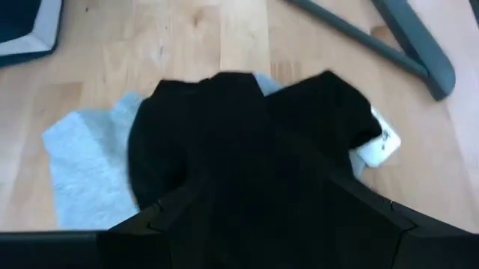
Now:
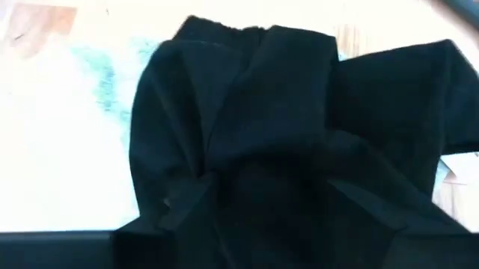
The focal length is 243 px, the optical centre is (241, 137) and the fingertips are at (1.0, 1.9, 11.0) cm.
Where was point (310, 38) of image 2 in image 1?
[240, 79]
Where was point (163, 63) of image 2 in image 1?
[146, 113]
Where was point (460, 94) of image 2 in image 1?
[346, 105]
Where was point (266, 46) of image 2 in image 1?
[211, 89]
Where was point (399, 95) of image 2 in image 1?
[307, 111]
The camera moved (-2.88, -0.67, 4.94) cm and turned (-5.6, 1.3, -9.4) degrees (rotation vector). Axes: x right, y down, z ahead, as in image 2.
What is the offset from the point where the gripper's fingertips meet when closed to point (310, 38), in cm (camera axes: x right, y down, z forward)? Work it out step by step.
Same point in image 1: (240, 79)
Lens distortion: small
Corrected for the turn = (240, 79) rotated by (5.6, -1.3, 9.4) degrees = (246, 54)
Shift in x = 246 - 310 = -64 px
Pixels from centre = 246 - 241 = 5 px
Depth = (focal length · move right - pixels from centre · move ahead) / shift = (243 · (-2.88) - 5 · 4.94) / (-64) = (-699.84 - 24.7) / (-64) = -724.54 / (-64) = 11.3 cm
Right of the camera = (x - centre x) · depth / focal length = (310 - 241) · 11.3 / 243 = 3.2 cm
Down from the camera = (y - centre y) · depth / focal length = (38 - 137) · 11.3 / 243 = -4.6 cm
Offset = (right, down, depth) - fingertips = (3.2, -4.6, 11.3) - (1.0, 1.9, 11.0) = (2.2, -6.5, 0.3) cm
Between the fingers? no
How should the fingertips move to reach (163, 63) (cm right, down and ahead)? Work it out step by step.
Same point in image 1: (146, 113)
Lens distortion: small
Corrected for the turn = (146, 113) rotated by (5.6, -1.3, 9.4) degrees = (145, 72)
Shift in x = 145 - 163 = -18 px
Pixels from centre = 145 - 241 = -96 px
Depth = (focal length · move right - pixels from centre · move ahead) / shift = (243 · (-2.88) - (-96) · 4.94) / (-18) = (-699.84 - (-474.24)) / (-18) = -225.6 / (-18) = 12.5 cm
Right of the camera = (x - centre x) · depth / focal length = (163 - 241) · 12.5 / 243 = -4.0 cm
Down from the camera = (y - centre y) · depth / focal length = (63 - 137) · 12.5 / 243 = -3.8 cm
Offset = (right, down, depth) - fingertips = (-4.0, -3.8, 12.5) - (1.0, 1.9, 11.0) = (-5.0, -5.7, 1.5) cm
Between the fingers? no
